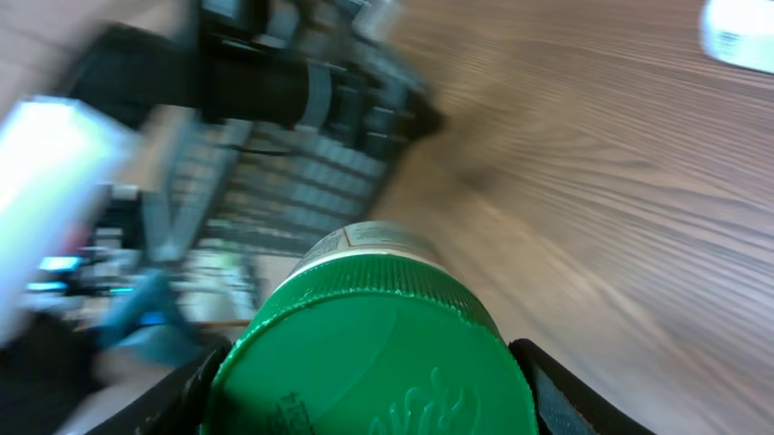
My fingers need to get to the white barcode scanner @ (738, 19). Left or right, up or down, forward or back, by how much each? Roughly is fine. Say it as you would aloud. Answer: Eleven inches right / three inches up / eleven inches forward
